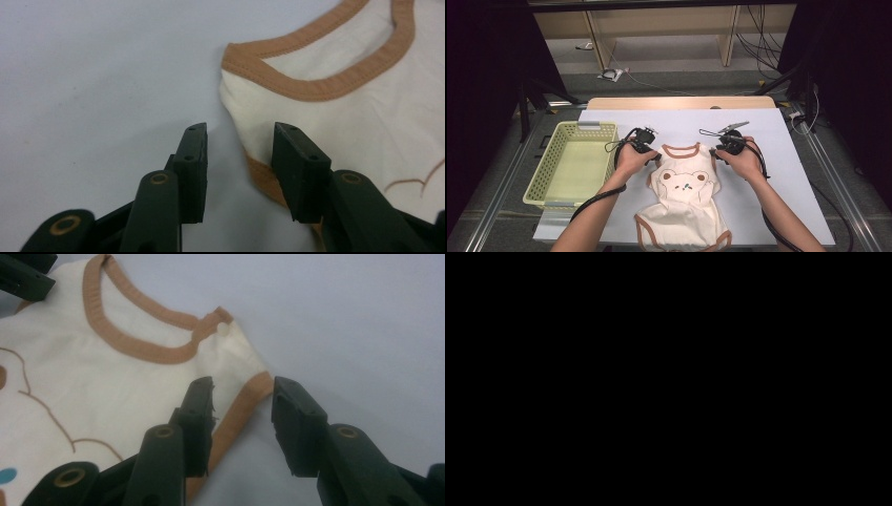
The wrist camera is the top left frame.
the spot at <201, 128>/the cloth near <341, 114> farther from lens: the cloth near <341, 114>
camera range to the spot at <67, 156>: 110mm
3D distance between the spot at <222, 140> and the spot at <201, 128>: 26mm
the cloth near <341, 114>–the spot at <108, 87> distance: 126mm
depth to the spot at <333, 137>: 122mm
